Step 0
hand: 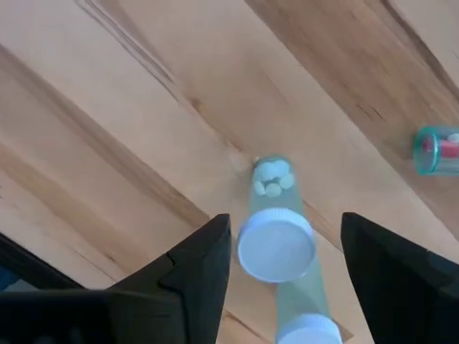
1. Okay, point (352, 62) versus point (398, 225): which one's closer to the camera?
Point (352, 62)
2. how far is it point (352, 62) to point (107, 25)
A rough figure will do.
About 0.11 m
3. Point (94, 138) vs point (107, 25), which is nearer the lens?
Point (107, 25)
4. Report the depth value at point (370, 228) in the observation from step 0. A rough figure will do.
About 0.09 m
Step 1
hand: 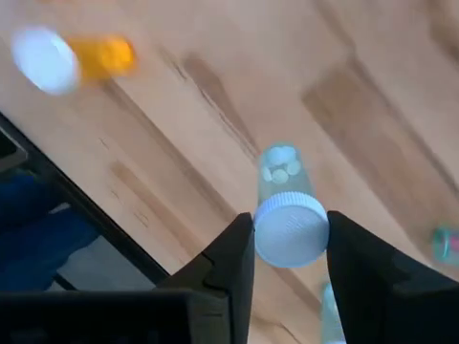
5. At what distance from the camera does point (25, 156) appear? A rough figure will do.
About 0.24 m
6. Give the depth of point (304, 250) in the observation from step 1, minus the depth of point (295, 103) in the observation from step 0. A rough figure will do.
-0.04 m
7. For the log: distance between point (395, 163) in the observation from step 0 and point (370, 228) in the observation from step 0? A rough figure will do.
About 0.08 m
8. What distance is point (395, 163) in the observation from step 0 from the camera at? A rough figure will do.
About 0.15 m
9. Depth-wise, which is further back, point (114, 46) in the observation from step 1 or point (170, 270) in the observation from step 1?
Point (170, 270) in the observation from step 1
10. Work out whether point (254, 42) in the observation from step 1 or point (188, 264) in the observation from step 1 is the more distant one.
Point (254, 42) in the observation from step 1
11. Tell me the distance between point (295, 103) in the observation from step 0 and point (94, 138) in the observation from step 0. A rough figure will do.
About 0.10 m
